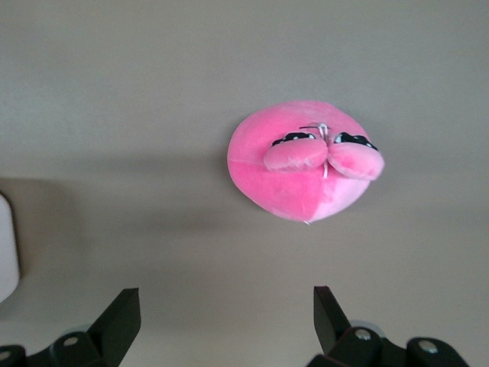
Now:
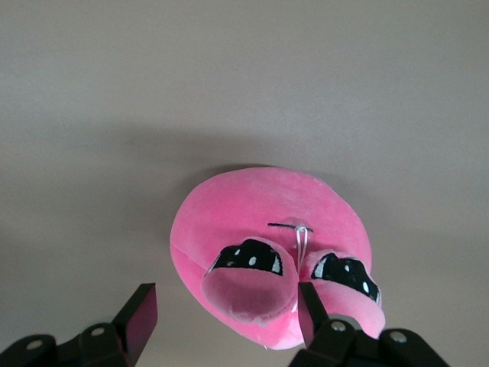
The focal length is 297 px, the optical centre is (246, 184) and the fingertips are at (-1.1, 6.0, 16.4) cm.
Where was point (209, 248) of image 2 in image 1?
[264, 148]
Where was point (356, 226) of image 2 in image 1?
[361, 128]
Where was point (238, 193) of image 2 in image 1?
[274, 114]
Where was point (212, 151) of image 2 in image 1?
[244, 103]
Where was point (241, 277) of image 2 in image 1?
[290, 143]
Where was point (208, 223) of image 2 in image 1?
[258, 136]
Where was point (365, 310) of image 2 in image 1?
[370, 152]
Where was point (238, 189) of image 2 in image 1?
[273, 113]
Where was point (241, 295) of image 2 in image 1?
[293, 150]
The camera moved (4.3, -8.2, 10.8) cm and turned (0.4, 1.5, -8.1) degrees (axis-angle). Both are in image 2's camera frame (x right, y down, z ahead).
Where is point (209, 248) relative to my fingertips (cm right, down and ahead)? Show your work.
Match in image 1: (264, 148)
Lens distortion: small
With the camera's turn undone = (264, 148) rotated by (-0.4, -1.5, 8.1) degrees = (261, 152)
Parallax in y = 152 - 248 = -96 px
Pixels from centre = 152 - 184 = -32 px
Depth = (focal length * move down - pixels from centre * move ahead) / parallax = (297 * (-8.2) - (-32) * 10.8) / (-96) = (-2435.4 - (-345.6)) / (-96) = -2089.8 / (-96) = 21.8 cm
Right of the camera = (x - centre x) * depth / focal length = (209 - 246) * 21.8 / 297 = -2.7 cm
Down from the camera = (y - centre y) * depth / focal length = (248 - 184) * 21.8 / 297 = 4.7 cm
Offset = (right, down, depth) - fingertips = (-2.7, 4.7, 21.8) - (-1.1, 6.0, 16.4) = (-1.6, -1.3, 5.4) cm
Is that point where the fingertips would close? no
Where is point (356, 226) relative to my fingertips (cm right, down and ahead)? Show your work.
Match in image 1: (361, 128)
Lens distortion: small
With the camera's turn undone = (361, 128) rotated by (-0.4, -1.5, 8.1) degrees = (359, 147)
Parallax in y = 147 - 226 = -79 px
Pixels from centre = 147 - 184 = -37 px
Depth = (focal length * move down - pixels from centre * move ahead) / parallax = (297 * (-8.2) - (-37) * 10.8) / (-79) = (-2435.4 - (-399.6)) / (-79) = -2035.8 / (-79) = 25.8 cm
Right of the camera = (x - centre x) * depth / focal length = (356 - 246) * 25.8 / 297 = 9.6 cm
Down from the camera = (y - centre y) * depth / focal length = (226 - 184) * 25.8 / 297 = 3.6 cm
Offset = (right, down, depth) - fingertips = (9.6, 3.6, 25.8) - (-1.1, 6.0, 16.4) = (10.7, -2.4, 9.4) cm
Is that point where the fingertips would close? no
